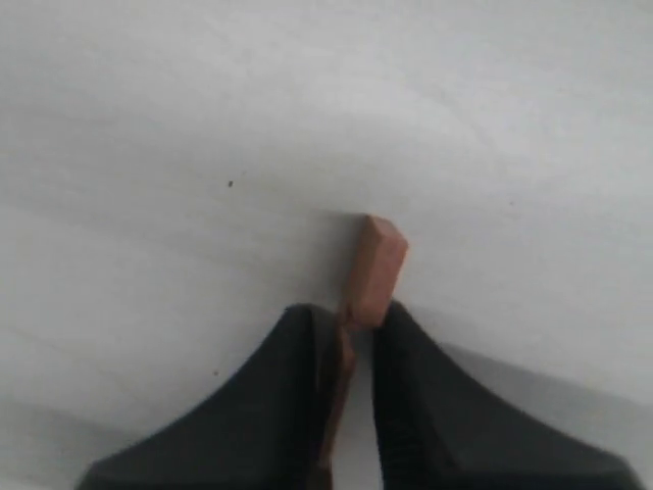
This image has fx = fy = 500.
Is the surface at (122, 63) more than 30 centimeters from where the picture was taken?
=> no
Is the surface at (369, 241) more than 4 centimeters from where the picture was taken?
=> yes
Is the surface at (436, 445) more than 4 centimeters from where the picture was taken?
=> yes
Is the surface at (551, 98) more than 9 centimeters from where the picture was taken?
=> yes
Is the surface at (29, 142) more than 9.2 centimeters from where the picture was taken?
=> yes
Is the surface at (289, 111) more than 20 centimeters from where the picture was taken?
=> no
